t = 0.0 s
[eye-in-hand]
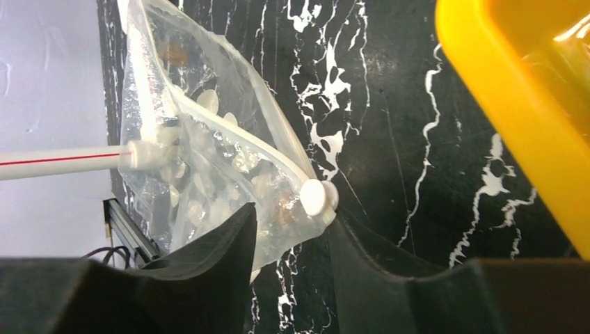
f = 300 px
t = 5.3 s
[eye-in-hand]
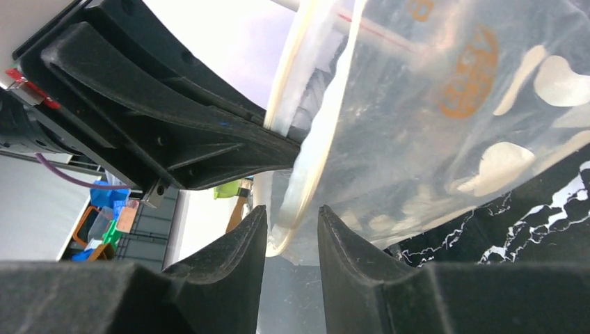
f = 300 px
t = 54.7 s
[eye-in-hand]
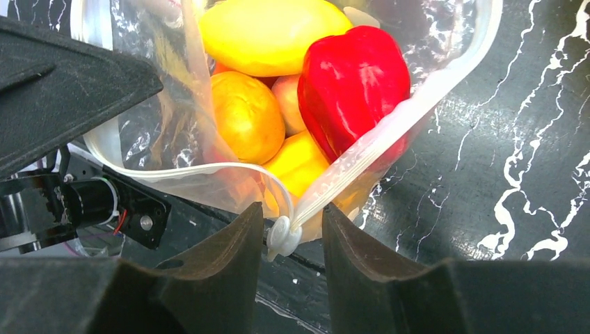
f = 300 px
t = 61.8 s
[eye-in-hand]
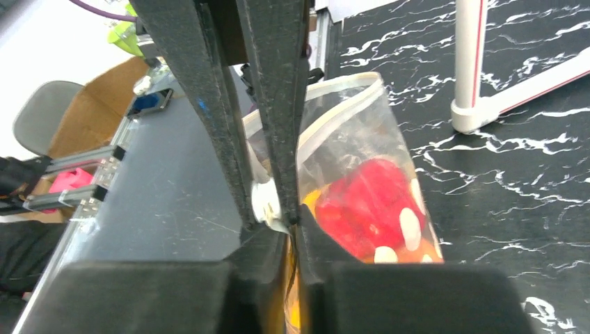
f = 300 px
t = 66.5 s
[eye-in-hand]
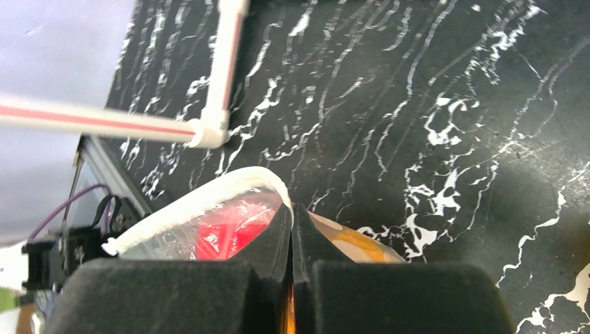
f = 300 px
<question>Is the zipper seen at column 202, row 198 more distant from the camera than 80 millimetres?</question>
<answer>yes</answer>
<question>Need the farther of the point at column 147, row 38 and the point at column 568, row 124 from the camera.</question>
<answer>the point at column 147, row 38</answer>
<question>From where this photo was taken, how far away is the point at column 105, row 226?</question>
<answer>558 millimetres</answer>
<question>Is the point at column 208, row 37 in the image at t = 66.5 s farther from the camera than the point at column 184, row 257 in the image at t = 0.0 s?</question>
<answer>yes</answer>
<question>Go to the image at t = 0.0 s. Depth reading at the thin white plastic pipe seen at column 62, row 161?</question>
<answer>291 millimetres</answer>
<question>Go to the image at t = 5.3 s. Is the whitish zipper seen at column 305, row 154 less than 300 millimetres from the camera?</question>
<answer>yes</answer>
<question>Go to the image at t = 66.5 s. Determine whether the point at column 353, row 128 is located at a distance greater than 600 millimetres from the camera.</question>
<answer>no</answer>
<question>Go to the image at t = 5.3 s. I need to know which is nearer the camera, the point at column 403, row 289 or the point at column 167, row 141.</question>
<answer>the point at column 403, row 289</answer>
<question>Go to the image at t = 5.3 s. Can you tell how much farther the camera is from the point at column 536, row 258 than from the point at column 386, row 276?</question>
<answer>205 millimetres</answer>
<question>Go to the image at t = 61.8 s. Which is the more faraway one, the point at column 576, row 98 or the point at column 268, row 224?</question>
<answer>the point at column 576, row 98</answer>
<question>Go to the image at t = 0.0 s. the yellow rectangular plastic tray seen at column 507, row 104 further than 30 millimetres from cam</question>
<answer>yes</answer>
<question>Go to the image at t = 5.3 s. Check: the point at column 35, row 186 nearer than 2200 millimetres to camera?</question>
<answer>no</answer>
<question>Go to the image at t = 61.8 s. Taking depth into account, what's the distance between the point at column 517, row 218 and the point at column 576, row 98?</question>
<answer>178 millimetres</answer>
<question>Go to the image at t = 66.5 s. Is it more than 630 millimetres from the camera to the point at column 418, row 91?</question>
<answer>no</answer>
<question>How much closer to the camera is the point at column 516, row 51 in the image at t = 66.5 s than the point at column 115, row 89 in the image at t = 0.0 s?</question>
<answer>325 millimetres</answer>
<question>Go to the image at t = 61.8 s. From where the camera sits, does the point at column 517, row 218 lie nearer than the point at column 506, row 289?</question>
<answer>no</answer>
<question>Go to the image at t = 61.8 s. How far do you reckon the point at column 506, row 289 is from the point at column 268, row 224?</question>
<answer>84 millimetres</answer>
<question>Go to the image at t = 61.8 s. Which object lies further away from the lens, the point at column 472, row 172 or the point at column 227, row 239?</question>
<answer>the point at column 227, row 239</answer>
